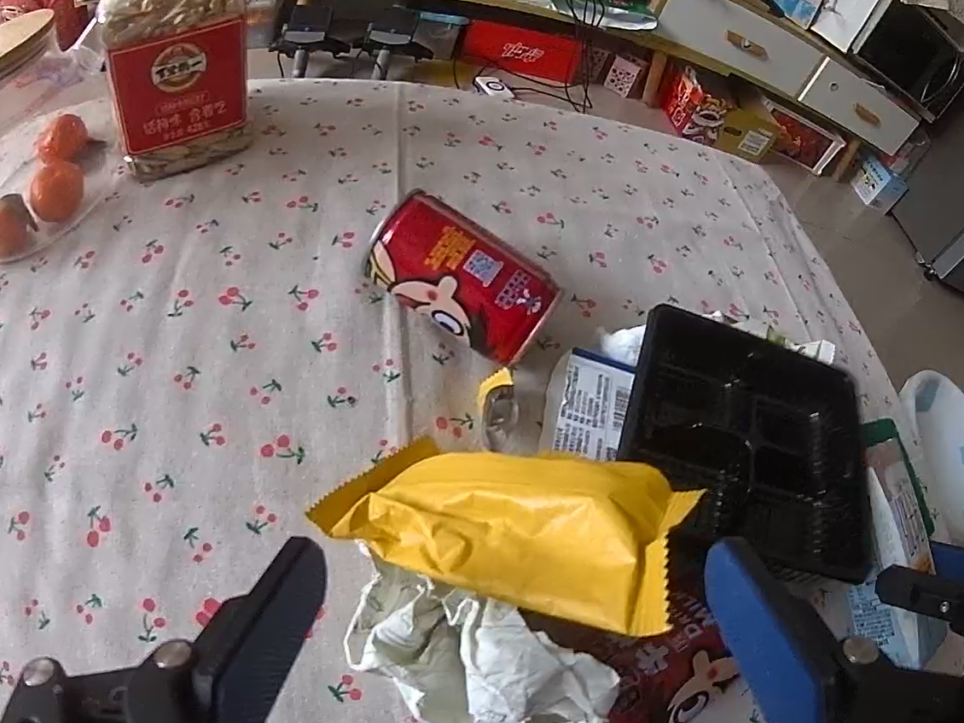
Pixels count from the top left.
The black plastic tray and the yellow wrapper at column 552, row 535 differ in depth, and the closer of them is the yellow wrapper.
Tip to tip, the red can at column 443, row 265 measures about 3.3 inches.
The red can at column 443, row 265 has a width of 1.8 inches.
